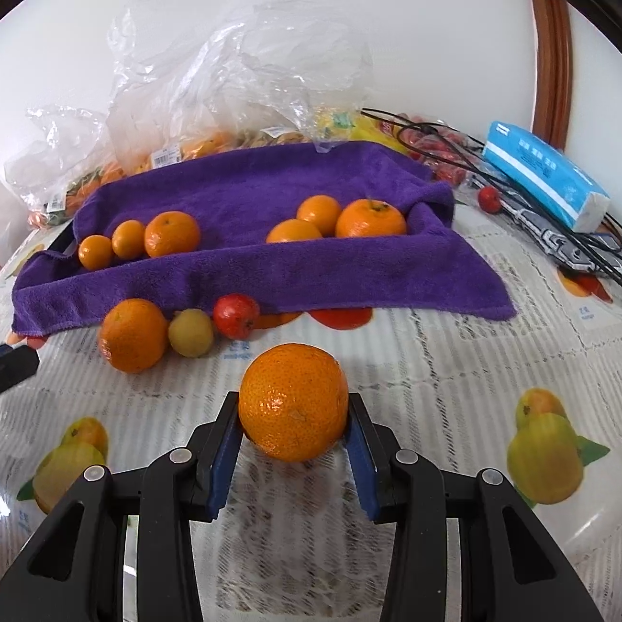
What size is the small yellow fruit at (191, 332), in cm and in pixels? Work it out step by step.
Real size: about 2.6 cm
Opposite edges: (191, 308), (191, 358)
Size in pixels = 358 - 308 = 50 px
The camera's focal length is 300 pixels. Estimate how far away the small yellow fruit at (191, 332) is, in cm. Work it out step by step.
Distance from the camera = focal length * real size / size in pixels = 300 * 2.6 / 50 = 15.6 cm
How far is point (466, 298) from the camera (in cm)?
14.9
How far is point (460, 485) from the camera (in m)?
0.062
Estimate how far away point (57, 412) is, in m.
0.133
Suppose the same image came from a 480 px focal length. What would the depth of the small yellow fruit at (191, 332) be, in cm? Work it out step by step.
Distance from the camera = focal length * real size / size in pixels = 480 * 2.6 / 50 = 25.0 cm
